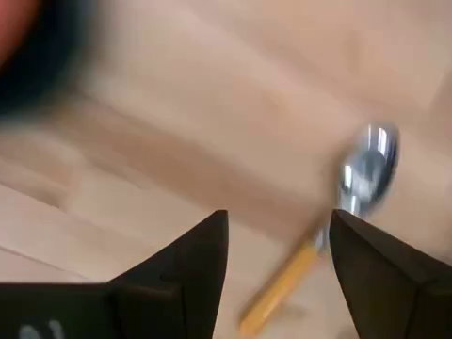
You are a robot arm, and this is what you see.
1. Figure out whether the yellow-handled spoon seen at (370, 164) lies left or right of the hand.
right
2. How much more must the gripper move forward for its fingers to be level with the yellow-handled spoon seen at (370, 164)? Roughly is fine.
12 centimetres
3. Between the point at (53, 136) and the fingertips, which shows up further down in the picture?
the fingertips
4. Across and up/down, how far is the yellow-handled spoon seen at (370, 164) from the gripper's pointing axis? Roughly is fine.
8 centimetres to the right, then 2 centimetres down
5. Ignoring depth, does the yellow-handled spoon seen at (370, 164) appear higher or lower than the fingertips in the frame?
higher
